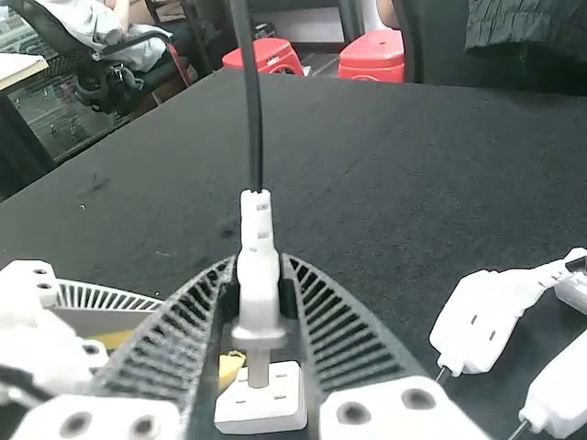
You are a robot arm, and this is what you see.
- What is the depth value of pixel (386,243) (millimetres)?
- 314 millimetres
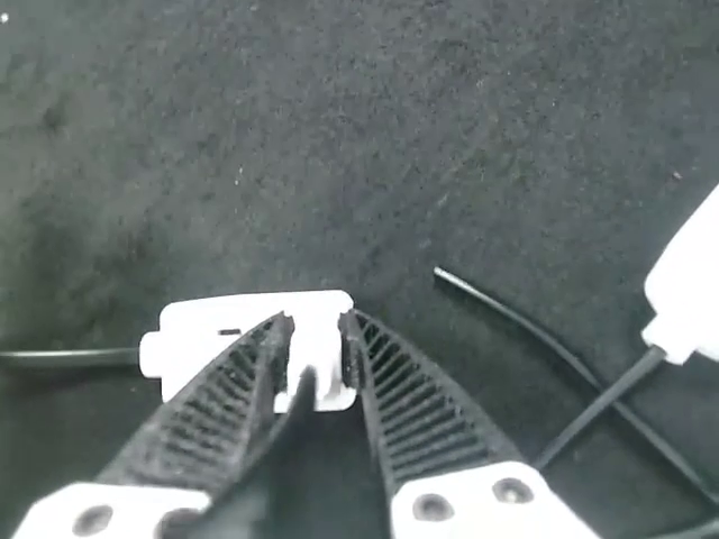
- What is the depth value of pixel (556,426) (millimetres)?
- 135 millimetres
